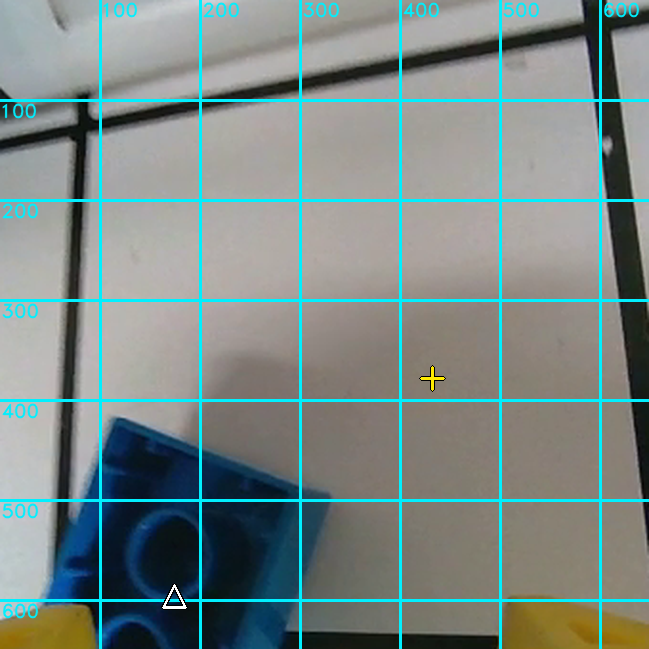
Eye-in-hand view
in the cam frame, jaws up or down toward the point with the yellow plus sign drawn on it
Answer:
Up.
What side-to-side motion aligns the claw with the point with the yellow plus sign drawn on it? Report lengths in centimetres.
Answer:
2.3 cm right.
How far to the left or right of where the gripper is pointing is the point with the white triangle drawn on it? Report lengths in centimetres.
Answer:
1.7 cm left.
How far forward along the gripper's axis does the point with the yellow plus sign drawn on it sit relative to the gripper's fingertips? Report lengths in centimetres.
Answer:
Approx. 4.1 cm.
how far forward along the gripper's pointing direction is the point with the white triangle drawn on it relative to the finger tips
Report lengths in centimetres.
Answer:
Approx. 1.3 cm.
